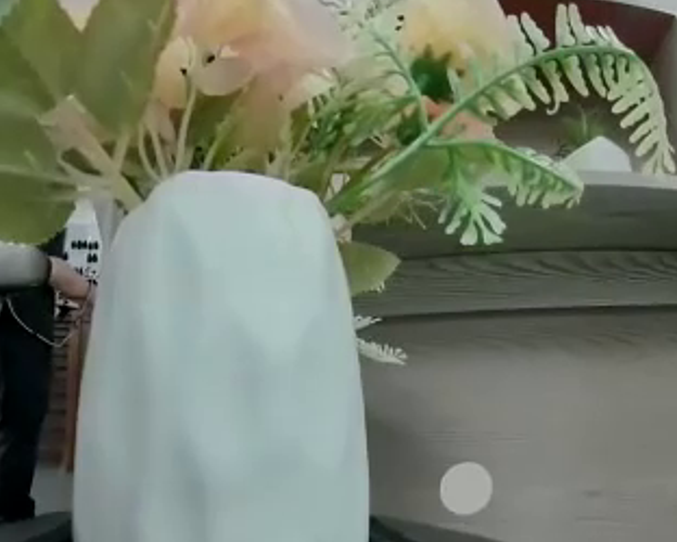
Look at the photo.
1. dist the white vase seen at 218,532 to the spot at 482,488 in inches? Digits only.
12.7
2. Find the distance between the white vase seen at 218,532 and the camera. Answer in inches. Digits only.
1.6
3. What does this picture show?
A pale faceted vase holding pink and peach flowers with green leaves stands close to the camera, in front of a grey-brown wood-grained surface.
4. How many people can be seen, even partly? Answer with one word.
One
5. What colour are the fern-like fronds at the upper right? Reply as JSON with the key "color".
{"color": "green"}
